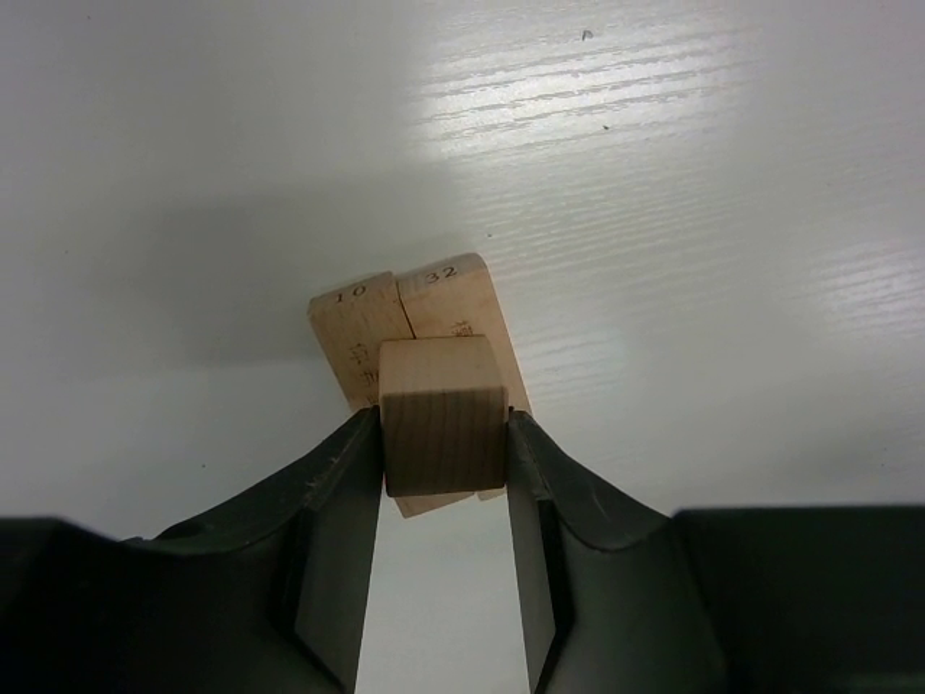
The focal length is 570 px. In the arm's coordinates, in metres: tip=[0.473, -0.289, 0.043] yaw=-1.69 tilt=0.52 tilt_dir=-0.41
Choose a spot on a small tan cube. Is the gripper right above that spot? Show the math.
Small tan cube: pixel (441, 386)
Going straight down, the gripper lands at: (442, 418)
Error right in the picture ≈ -0.001 m
Error up in the picture ≈ 0.014 m
Picture right, in the arm's axes = (cos(yaw), sin(yaw)) = (cos(-1.69), sin(-1.69)) = (-0.119, -0.993)
Picture up, in the arm's axes = (-sin(yaw), cos(yaw)) = (0.993, -0.119)
Move = error right · picture right + error up · picture up = -0.001 · (-0.119, -0.993) + 0.014 · (0.993, -0.119) = (0.014, -0.001) m
New position = tip + move = (0.473, -0.289) + (0.014, -0.001) = (0.487, -0.290) m
Length of the move = √(0.014² + (-0.001)²) = 0.014 m
Lined up (within 0.02 m)? 0.014 < 0.02, so yes
